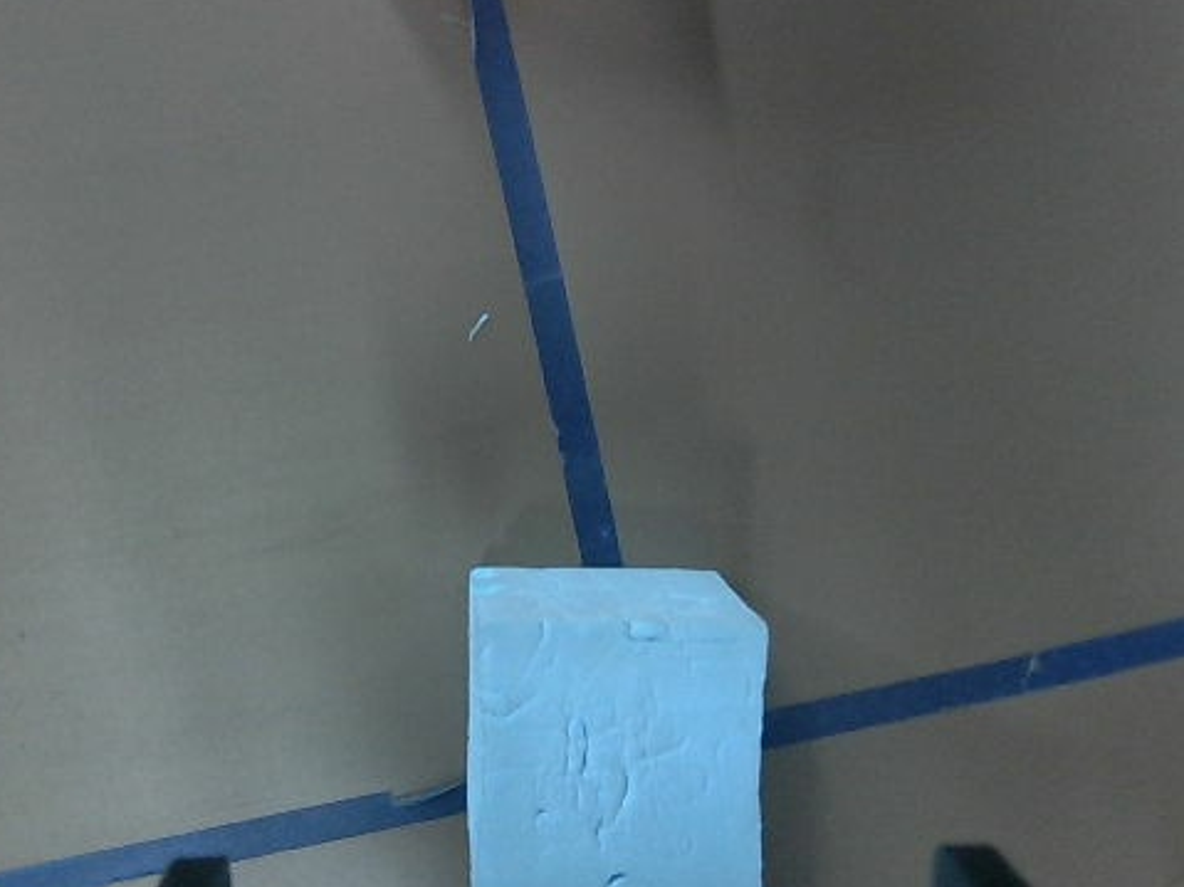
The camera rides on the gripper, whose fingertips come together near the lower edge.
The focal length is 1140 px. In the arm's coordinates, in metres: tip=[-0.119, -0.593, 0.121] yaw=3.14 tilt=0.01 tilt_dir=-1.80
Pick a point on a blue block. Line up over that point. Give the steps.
Blue block: pixel (614, 680)
Spot straight below the gripper: (549, 720)
Error right in the image ≈ 0.013 m
Error up in the image ≈ 0.008 m
Image right, in the arm's axes = (cos(yaw), sin(yaw)) = (cos(3.14), sin(3.14)) = (-1.000, 0.002)
Image up, in the arm's axes = (-sin(yaw), cos(yaw)) = (-0.002, -1.000)
Move = error right · image right + error up · image up = 0.013 · (-1.000, 0.002) + 0.008 · (-0.002, -1.000) = (-0.013, -0.008) m
New position = tip + move = (-0.119, -0.593) + (-0.013, -0.008) = (-0.132, -0.601) m
Length of the move = √((-0.013)² + (-0.008)²) = 0.015 m
Lined up to begin with (within 0.02 m)? 0.015 < 0.02, so yes
